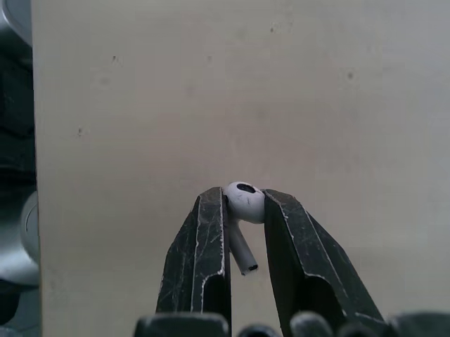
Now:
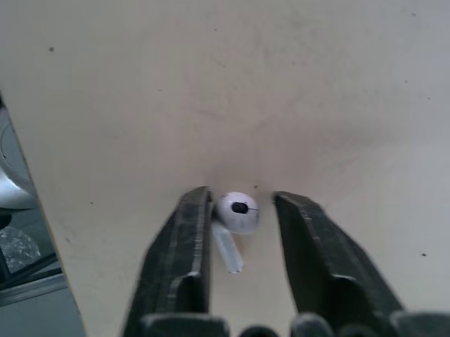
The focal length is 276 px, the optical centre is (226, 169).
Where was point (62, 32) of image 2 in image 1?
[91, 118]
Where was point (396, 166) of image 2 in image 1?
[357, 227]
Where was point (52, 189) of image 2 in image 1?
[53, 232]
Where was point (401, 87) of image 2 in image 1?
[349, 160]
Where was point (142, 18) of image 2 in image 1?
[146, 110]
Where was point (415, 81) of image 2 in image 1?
[361, 156]
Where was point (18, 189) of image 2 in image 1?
[29, 262]
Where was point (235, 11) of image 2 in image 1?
[213, 106]
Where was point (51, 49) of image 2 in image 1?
[81, 129]
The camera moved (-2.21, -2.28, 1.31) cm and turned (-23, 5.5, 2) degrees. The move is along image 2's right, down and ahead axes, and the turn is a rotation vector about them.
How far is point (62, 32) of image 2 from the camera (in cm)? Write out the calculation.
Same point in image 1: (91, 118)
Lens distortion: small
Without the rotation = (91, 118) rotated by (23, -5.5, -2) degrees = (23, -14)
Disparity in y = -14 - 32 = -46 px
Pixels from centre = -14 - 169 = -183 px
Depth = (focal length * move down - pixels from centre * move ahead) / disparity = (276 * (-2.28) - (-183) * 1.31) / (-46) = (-629.28 - (-239.73)) / (-46) = -389.55 / (-46) = 8.5 cm
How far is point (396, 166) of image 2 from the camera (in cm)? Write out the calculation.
Same point in image 1: (357, 227)
Lens distortion: small
Without the rotation = (357, 227) rotated by (23, -5.5, -2) degrees = (326, 111)
Disparity in x = 326 - 396 = -70 px
Pixels from centre = 326 - 226 = 100 px
Depth = (focal length * move right - pixels from centre * move ahead) / disparity = (276 * (-2.21) - 100 * 1.31) / (-70) = (-609.96 - 131) / (-70) = -740.96 / (-70) = 10.6 cm
